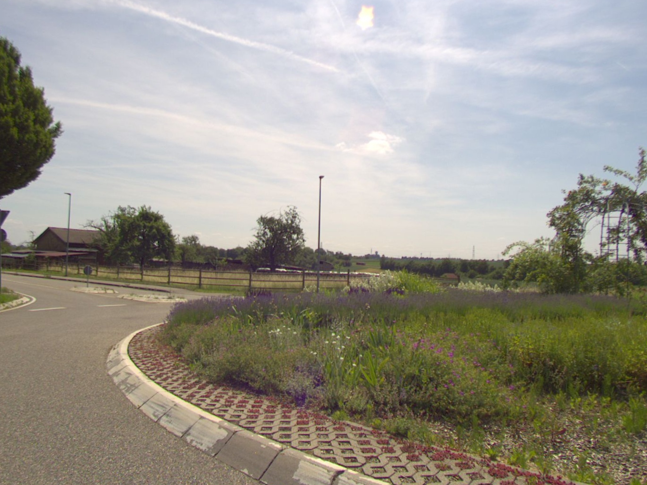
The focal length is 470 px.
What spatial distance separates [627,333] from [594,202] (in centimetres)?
735

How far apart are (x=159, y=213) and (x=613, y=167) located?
168ft

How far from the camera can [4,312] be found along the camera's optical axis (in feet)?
30.2

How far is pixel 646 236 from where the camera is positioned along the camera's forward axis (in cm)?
1242

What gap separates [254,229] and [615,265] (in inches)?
1756

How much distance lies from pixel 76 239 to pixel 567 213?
248ft

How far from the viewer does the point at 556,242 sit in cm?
1160

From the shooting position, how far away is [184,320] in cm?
1456

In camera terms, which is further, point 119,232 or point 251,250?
point 119,232

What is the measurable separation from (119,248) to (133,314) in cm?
4182

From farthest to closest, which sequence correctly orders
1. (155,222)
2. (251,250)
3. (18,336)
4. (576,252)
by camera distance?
(155,222)
(251,250)
(576,252)
(18,336)

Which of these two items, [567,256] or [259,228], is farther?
[259,228]

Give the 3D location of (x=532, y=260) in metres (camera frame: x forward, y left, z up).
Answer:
(10.08, -4.22, -0.36)

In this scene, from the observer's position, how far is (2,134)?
49.3 feet

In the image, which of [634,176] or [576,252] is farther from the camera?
[634,176]

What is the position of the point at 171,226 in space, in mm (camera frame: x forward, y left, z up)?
(55969, 18556, 1817)

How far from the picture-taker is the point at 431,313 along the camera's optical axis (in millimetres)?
6928

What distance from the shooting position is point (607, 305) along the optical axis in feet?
27.0

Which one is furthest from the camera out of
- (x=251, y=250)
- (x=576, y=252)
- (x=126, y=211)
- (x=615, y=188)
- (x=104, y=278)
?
(x=126, y=211)

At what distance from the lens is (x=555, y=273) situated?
36.4 ft

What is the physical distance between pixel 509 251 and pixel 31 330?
11.8 meters

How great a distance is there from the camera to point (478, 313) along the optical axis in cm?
656

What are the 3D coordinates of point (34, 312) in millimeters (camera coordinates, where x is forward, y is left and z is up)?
(15476, 9989, -2350)
